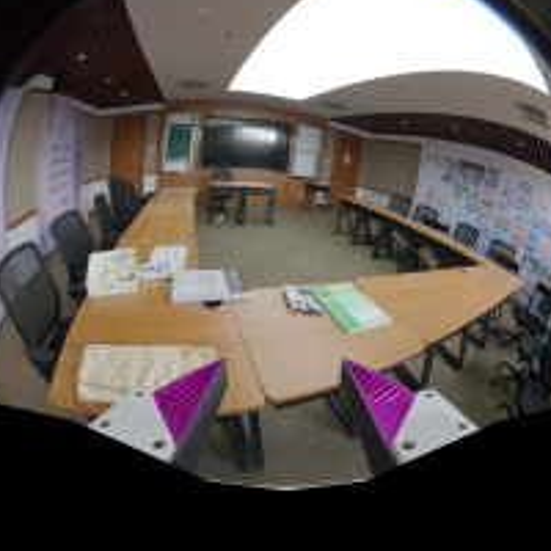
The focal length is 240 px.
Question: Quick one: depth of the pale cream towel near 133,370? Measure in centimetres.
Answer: ~46.9 centimetres.

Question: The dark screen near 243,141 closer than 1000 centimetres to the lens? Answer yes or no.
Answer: Yes.

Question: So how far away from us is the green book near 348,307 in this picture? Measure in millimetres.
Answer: ~871 millimetres.

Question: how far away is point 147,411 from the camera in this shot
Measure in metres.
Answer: ~0.079 metres.

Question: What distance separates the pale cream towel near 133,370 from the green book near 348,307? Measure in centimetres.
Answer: ~74.1 centimetres.

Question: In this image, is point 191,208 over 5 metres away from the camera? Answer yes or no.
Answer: No.

